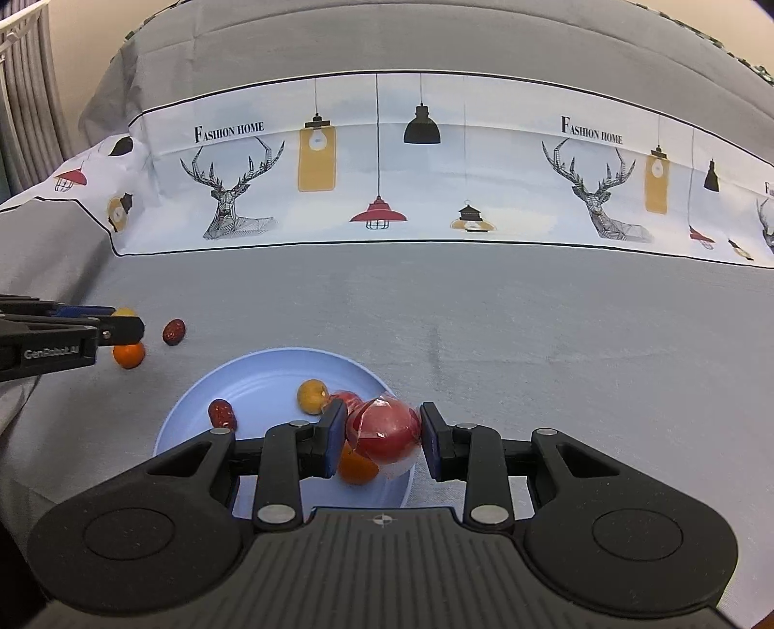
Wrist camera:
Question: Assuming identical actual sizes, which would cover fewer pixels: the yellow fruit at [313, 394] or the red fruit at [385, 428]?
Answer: the yellow fruit

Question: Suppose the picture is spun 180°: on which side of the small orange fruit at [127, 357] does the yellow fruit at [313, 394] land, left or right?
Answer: left

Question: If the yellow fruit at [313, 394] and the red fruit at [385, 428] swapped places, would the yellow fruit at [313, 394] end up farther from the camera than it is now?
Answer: no

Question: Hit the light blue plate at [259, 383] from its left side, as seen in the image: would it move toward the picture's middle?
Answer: yes

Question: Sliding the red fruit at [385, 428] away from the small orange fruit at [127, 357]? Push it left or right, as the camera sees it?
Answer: right

